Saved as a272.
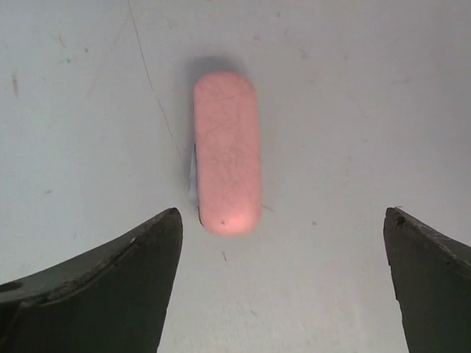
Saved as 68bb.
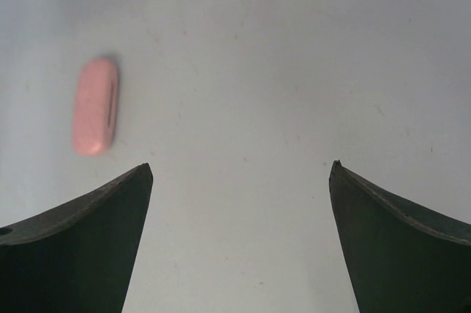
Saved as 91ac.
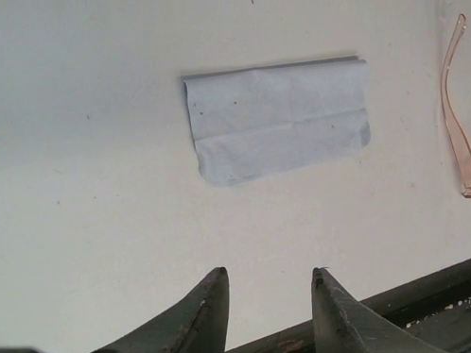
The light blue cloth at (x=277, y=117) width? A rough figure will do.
Around 7 centimeters across.
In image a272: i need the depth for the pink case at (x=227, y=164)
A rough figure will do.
Somewhere near 35 centimeters.
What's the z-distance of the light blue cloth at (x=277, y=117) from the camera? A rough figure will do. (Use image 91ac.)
Roughly 28 centimeters.
